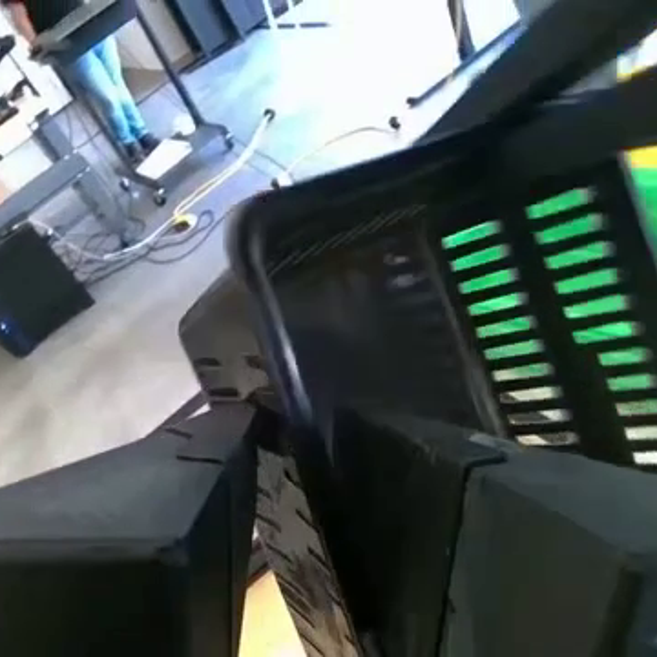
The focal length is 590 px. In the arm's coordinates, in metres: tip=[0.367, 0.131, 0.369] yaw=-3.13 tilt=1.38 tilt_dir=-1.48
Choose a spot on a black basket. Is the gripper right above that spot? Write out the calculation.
Black basket: at (438, 316)
Going straight down, the gripper lands at: (297, 435)
Offset right in the image ≈ 0.039 m
Offset up in the image ≈ 0.073 m
Image right, in the arm's axes = (cos(yaw), sin(yaw)) = (cos(-3.13), sin(-3.13)) = (-1.000, -0.012)
Image up, in the arm's axes = (-sin(yaw), cos(yaw)) = (0.012, -1.000)
Move = offset right * image right + offset up * image up = 0.039 * (-1.000, -0.012) + 0.073 * (0.012, -1.000) = (-0.038, -0.073) m
New position = tip + move = (0.367, 0.131) + (-0.038, -0.073) = (0.329, 0.058) m
Length of the move = sqrt((-0.038)^2 + (-0.073)^2) = 0.082 m
Lined up (within 0.02 m)? 0.082 >= 0.02, so no
